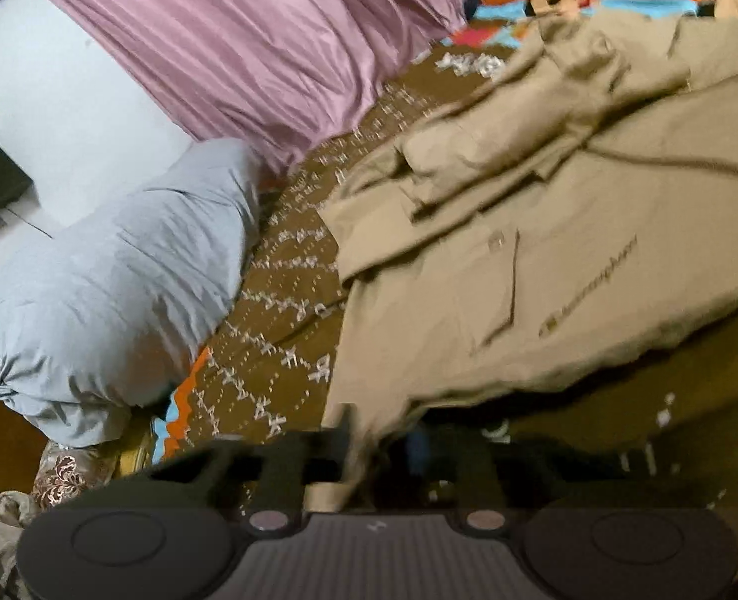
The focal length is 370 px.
Operator: Which is nearer to us in this shot, the grey pillow near (x=125, y=287) or the patterned brown bedspread near (x=284, y=327)?
Robot: patterned brown bedspread
Operator: farther from camera: pixel (x=387, y=190) or pixel (x=123, y=486)?
Robot: pixel (x=387, y=190)
Operator: Looking at this photo, is the embroidered chest pocket near (x=549, y=257) farther from the camera than pixel (x=175, y=298)? Answer yes or no.
Robot: No
